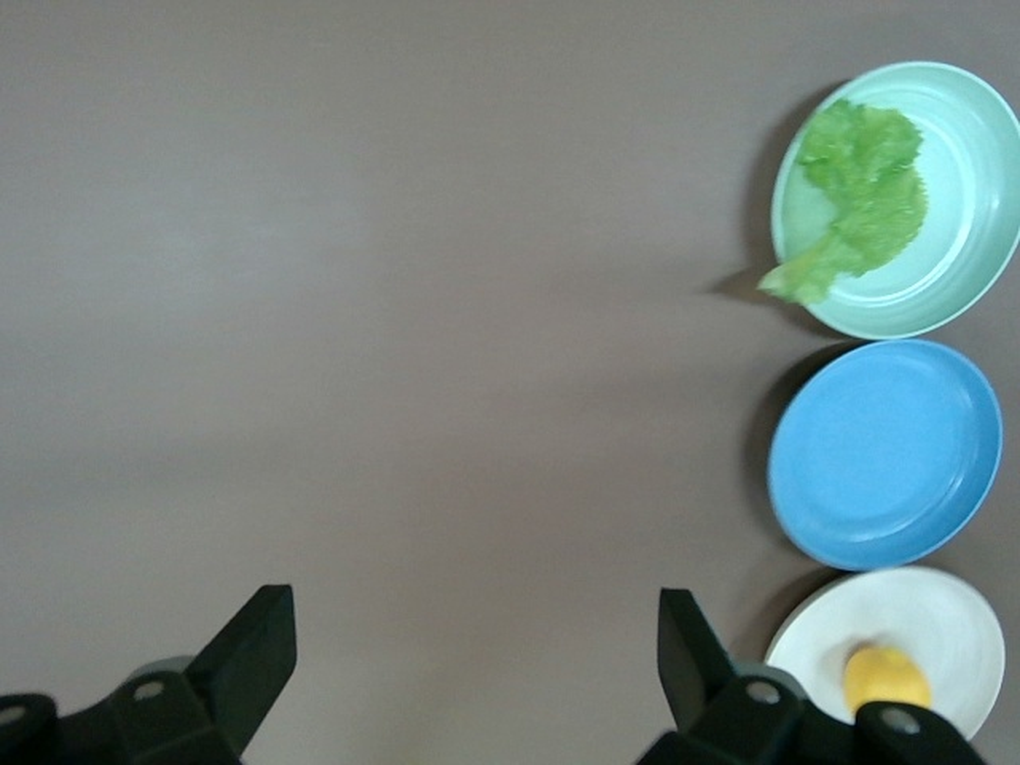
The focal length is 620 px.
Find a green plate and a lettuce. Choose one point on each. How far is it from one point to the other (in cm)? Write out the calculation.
Green plate: pixel (968, 160), depth ≈ 46.4 cm
Lettuce: pixel (858, 150), depth ≈ 44.4 cm
Gap across the image ≈ 9.4 cm
Depth gap = 46.4 - 44.4 = 2.0 cm
Total distance = √(gap across the image² + depth gap²) = √(9.4² + 2.0²) = 9.6 cm
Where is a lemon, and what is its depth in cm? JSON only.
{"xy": [880, 673], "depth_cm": 52.9}
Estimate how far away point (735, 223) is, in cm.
47.3
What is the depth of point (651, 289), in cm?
47.9
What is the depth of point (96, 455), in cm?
47.7
